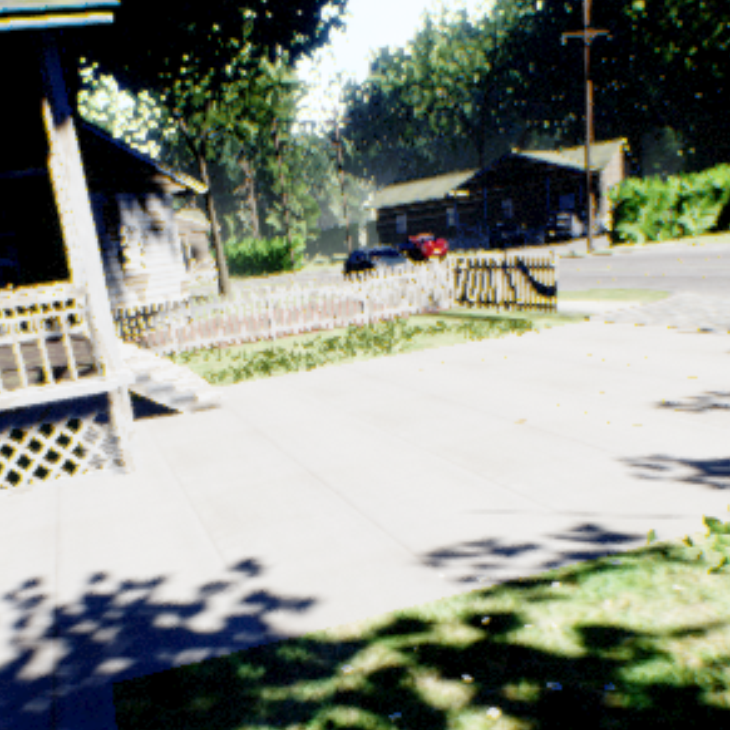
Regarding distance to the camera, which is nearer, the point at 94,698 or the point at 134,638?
the point at 94,698

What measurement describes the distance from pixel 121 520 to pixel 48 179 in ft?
48.2

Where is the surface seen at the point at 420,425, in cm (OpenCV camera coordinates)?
(63, 78, 955)

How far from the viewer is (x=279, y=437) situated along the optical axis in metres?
9.76

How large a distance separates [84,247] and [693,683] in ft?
23.4

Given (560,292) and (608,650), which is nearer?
(608,650)

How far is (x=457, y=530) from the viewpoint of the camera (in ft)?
19.6

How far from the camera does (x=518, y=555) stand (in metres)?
5.39

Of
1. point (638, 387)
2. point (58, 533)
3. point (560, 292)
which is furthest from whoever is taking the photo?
point (560, 292)

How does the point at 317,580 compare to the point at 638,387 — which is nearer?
the point at 317,580

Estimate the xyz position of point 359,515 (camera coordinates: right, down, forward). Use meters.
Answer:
(-0.05, 1.29, 6.57)

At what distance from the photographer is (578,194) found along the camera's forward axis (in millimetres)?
69242

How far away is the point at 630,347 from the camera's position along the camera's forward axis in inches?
516

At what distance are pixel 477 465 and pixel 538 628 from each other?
3324 millimetres

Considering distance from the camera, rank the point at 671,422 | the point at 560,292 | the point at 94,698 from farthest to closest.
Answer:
the point at 560,292 > the point at 671,422 > the point at 94,698

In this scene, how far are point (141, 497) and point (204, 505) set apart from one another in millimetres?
884

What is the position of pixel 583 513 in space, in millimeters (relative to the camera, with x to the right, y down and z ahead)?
(1637, 1159, 6073)

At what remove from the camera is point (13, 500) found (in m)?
8.28

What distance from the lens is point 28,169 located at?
1790cm

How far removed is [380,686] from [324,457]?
4.73m

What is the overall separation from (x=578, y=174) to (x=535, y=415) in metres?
60.4

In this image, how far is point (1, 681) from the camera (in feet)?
14.2

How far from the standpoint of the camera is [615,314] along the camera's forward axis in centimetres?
1698
